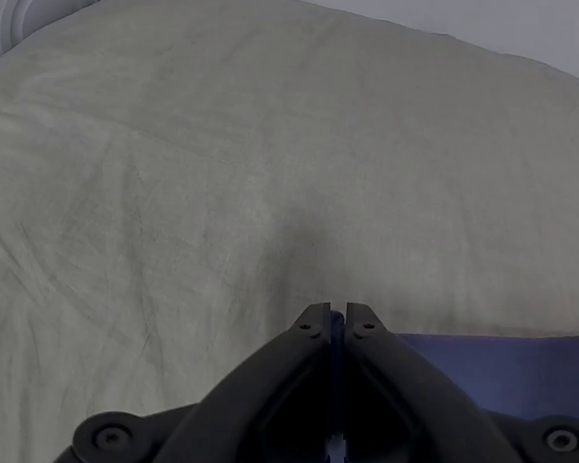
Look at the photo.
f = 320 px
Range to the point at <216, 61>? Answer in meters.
0.462 m
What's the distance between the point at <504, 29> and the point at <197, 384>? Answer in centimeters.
105.5 cm
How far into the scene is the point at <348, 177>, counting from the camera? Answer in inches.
13.3 in
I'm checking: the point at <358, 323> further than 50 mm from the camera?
yes
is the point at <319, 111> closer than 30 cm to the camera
no
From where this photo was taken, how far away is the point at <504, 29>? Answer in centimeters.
65.2 cm
